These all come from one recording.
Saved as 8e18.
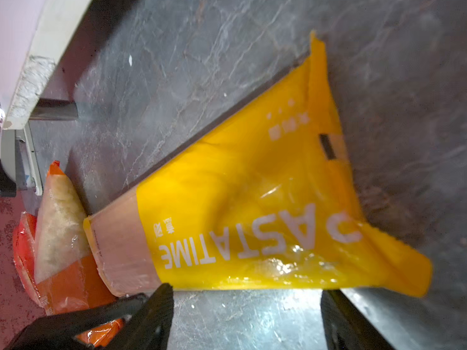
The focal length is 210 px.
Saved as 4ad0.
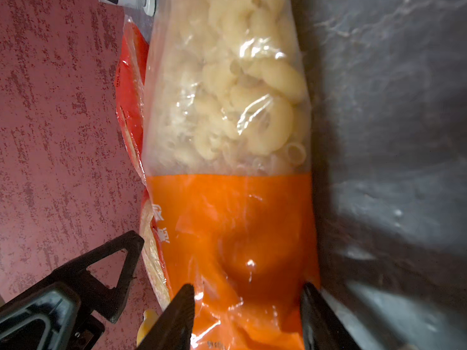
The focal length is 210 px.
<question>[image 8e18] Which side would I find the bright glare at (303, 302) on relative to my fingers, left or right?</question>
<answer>To reach the bright glare at (303, 302), the hand has to go right.</answer>
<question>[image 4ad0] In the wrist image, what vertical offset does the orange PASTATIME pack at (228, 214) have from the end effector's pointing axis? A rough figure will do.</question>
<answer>The gripper's vertical error to the orange PASTATIME pack at (228, 214), expressed in its own frame, is 3 centimetres up.</answer>
